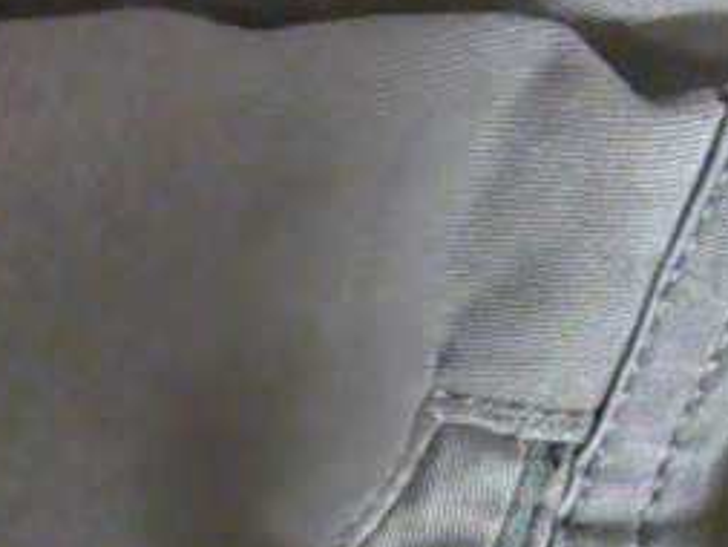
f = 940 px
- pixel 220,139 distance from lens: 10.2cm
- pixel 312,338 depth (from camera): 10.3cm
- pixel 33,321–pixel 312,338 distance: 3.0cm
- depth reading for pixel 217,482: 10.0cm
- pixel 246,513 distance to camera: 10.0cm
